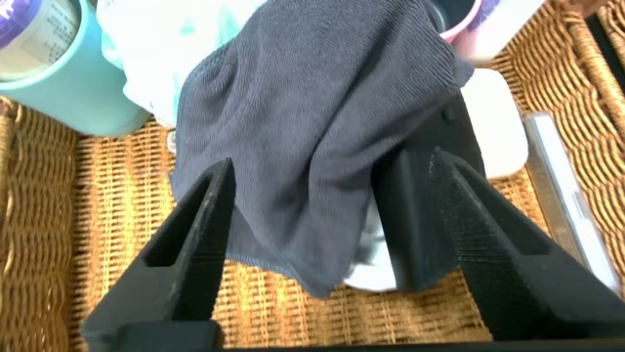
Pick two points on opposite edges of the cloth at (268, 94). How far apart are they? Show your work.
True span ≈ 10.5 cm
Opposite edges: (208, 57), (375, 160)
Apparent span = √((375 - 208)² + (160 - 57)²) = 196 px
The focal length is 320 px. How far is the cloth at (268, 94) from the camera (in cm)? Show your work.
Depth = focal length × true span / apparent span = 320 × 10.5 / 196 = 17.1 cm
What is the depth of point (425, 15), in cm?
14.1
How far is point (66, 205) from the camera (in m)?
0.246
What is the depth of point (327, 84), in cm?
15.5
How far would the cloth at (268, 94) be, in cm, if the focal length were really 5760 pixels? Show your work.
Depth = focal length × true span / apparent span = 5760 × 10.5 / 196 = 308.6 cm
